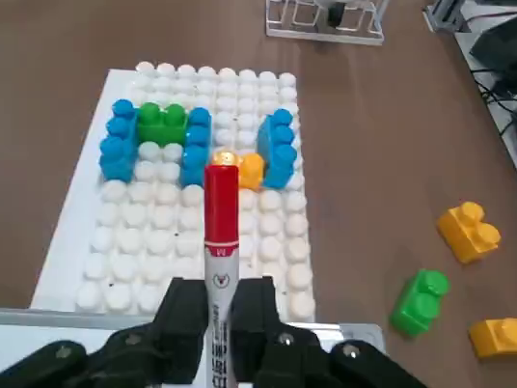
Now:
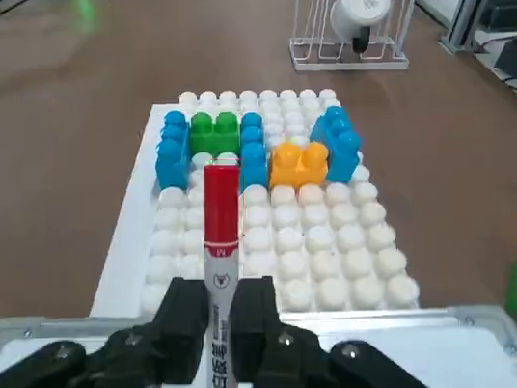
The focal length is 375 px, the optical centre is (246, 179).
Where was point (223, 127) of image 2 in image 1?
[171, 120]
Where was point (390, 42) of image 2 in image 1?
[370, 9]
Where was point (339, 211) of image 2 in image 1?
[265, 222]
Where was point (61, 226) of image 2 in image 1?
[10, 205]
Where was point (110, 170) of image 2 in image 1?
[61, 146]
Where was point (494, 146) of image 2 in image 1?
[436, 151]
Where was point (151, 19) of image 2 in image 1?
out of view
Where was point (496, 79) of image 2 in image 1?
[466, 69]
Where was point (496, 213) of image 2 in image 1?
[413, 226]
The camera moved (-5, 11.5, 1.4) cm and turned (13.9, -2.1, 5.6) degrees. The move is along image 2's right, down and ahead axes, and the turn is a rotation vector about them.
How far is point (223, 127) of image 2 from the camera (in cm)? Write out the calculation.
Same point in image 1: (171, 120)
Lens distortion: small
Without the rotation = (171, 120) rotated by (-13.9, 2.1, -5.6) degrees = (185, 218)
Parallax in y = 218 - 127 = 91 px
Pixels from centre = 218 - 179 = 39 px
Depth = (focal length * move down - pixels from centre * move ahead) / parallax = (375 * 11.5 - 39 * 1.4) / 91 = (4312.5 - 54.6) / 91 = 4257.9 / 91 = 46.8 cm
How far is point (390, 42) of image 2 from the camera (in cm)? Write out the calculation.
Same point in image 1: (370, 9)
Lens distortion: small
Without the rotation = (370, 9) rotated by (-13.9, 2.1, -5.6) degrees = (363, 97)
Parallax in y = 97 - 42 = 55 px
Pixels from centre = 97 - 179 = -82 px
Depth = (focal length * move down - pixels from centre * move ahead) / parallax = (375 * 11.5 - (-82) * 1.4) / 55 = (4312.5 - (-114.8)) / 55 = 4427.3 / 55 = 80.5 cm
